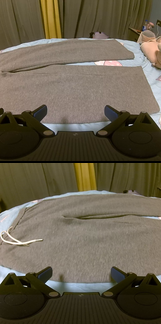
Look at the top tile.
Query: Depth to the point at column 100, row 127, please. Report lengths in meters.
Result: The distance from the camera to the point at column 100, row 127 is 0.21 m.
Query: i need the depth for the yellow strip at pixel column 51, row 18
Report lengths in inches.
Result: From where the picture was taken, the yellow strip at pixel column 51, row 18 is about 34 in away.
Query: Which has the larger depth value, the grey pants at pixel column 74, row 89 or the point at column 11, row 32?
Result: Checking the grey pants at pixel column 74, row 89 against the point at column 11, row 32, the farther from the camera turns out to be the point at column 11, row 32.
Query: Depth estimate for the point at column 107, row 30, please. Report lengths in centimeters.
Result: The camera is separated from the point at column 107, row 30 by 113 cm.
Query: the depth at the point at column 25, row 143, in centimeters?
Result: The depth of the point at column 25, row 143 is 4 cm.
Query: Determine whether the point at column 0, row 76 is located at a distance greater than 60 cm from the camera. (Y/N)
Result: N
